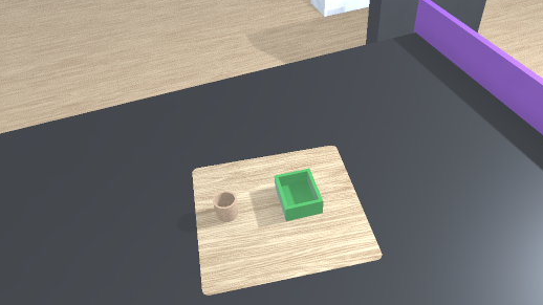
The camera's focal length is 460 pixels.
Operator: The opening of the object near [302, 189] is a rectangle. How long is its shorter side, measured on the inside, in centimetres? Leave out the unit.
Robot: 6.5
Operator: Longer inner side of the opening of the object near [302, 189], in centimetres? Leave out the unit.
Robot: 8.5
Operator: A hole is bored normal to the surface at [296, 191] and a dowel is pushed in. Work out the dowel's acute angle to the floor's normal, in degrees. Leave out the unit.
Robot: 0
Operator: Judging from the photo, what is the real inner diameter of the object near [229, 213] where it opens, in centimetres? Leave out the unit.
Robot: 4.0
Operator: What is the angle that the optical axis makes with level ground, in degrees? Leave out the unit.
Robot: 43
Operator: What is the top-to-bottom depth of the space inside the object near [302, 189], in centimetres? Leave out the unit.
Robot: 3.1
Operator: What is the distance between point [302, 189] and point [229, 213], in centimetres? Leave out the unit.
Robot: 17.2
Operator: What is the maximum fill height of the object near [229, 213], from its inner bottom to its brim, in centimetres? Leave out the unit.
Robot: 3.8
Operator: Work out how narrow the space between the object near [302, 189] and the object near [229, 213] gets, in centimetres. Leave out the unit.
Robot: 8.9
